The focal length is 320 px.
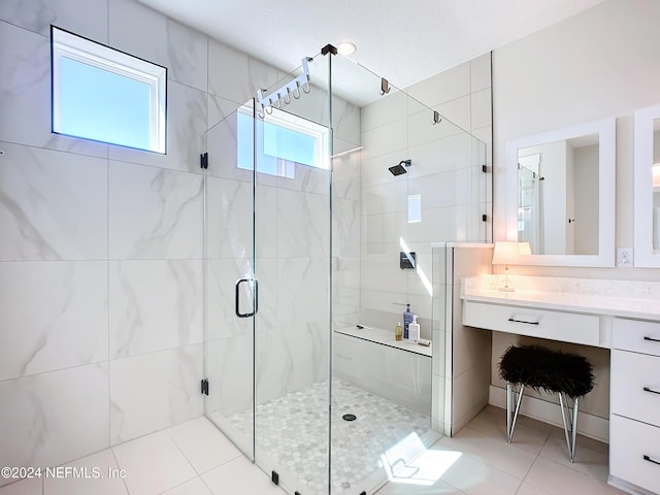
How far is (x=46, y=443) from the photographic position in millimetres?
1682

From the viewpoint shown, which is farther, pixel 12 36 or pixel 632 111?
pixel 632 111

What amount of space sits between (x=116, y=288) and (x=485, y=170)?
2.70 meters

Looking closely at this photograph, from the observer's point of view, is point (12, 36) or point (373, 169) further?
point (373, 169)

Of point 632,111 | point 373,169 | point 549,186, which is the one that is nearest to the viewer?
point 632,111

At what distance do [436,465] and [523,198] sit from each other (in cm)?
186

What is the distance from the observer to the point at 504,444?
193 centimetres

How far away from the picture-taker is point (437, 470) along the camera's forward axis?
5.60 feet

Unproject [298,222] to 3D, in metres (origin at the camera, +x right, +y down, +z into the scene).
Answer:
(-0.22, -0.18, 2.29)

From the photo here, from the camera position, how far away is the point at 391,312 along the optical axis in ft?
8.59

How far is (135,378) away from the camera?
198 centimetres

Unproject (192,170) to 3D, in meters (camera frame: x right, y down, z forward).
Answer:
(-0.96, -0.53, 2.22)

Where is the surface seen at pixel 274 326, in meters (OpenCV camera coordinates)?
(-0.38, 0.54, 2.20)

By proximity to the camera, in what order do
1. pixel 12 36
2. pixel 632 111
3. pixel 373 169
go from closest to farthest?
pixel 12 36
pixel 632 111
pixel 373 169

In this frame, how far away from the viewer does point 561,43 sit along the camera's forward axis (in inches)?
84.5

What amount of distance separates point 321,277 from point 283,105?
1.19 m

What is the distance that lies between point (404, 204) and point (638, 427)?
5.91 feet

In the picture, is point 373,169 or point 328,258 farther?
point 373,169

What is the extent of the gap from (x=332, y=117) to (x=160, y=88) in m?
1.15

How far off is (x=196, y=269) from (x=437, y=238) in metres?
1.75

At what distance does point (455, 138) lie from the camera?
253cm

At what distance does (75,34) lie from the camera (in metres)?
1.77

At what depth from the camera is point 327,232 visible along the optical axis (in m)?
2.06
